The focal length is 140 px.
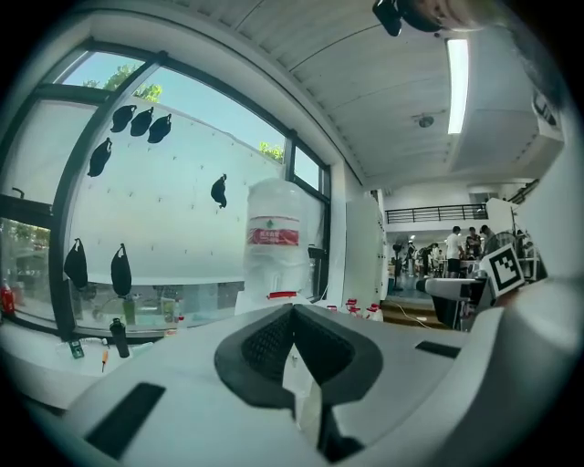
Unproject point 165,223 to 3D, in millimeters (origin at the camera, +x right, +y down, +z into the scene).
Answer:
(-841, -73, 730)

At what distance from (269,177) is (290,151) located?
19.78 inches

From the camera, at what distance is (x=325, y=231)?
2.15m

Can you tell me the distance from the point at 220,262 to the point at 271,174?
3.391 ft

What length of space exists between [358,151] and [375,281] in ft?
7.56

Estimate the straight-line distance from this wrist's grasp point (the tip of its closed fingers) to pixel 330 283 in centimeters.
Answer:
210.0

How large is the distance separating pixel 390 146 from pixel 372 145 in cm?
32.7

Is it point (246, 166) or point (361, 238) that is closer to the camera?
point (246, 166)

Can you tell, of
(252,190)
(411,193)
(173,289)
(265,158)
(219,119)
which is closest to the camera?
(252,190)

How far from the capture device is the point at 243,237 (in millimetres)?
1164

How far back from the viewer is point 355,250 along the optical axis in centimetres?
184.8

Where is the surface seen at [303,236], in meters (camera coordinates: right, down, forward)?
(0.048, 0.011, 0.559)

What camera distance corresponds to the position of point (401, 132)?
5.131ft

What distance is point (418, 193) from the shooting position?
19.588ft

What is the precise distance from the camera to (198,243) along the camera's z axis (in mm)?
893

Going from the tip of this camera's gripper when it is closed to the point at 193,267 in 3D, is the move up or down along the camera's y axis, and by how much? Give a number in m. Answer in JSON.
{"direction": "down", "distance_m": 0.190}

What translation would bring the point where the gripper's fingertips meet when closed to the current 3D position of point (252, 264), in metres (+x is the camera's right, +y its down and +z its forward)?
(-0.147, 0.057, 0.362)

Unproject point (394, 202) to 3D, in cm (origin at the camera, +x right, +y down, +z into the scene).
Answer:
(604.2, -182.4, 690.7)

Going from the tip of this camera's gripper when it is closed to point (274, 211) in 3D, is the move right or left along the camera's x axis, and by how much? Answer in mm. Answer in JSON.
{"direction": "left", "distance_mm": 72}

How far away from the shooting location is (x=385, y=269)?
231.9 cm

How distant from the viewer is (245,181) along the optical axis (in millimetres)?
1199

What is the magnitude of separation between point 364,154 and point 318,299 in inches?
108.62

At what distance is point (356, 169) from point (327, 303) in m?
2.58

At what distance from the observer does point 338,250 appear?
2.00m

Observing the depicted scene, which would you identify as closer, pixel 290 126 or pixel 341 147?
pixel 290 126

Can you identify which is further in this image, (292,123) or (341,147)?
(341,147)

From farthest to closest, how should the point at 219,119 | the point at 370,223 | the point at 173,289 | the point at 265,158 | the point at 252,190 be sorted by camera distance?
the point at 370,223 → the point at 265,158 → the point at 219,119 → the point at 173,289 → the point at 252,190
